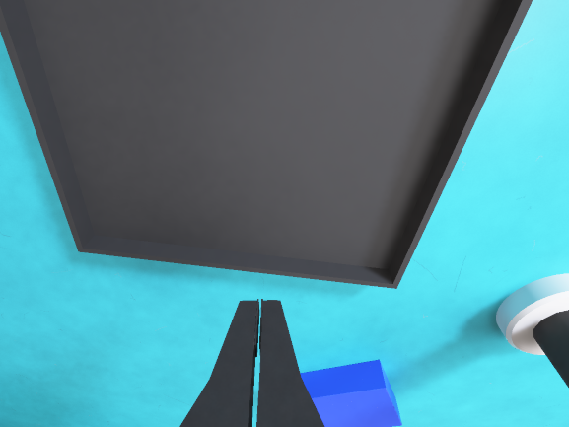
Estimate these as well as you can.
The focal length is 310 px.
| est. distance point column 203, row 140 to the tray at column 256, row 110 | 1.6 in. |
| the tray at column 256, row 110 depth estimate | 7.5 in. |
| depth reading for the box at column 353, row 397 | 12.9 in. |
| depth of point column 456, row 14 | 6.3 in. |
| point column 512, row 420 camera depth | 15.9 in. |
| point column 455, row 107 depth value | 7.3 in. |
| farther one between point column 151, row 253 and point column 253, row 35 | Point column 151, row 253. |
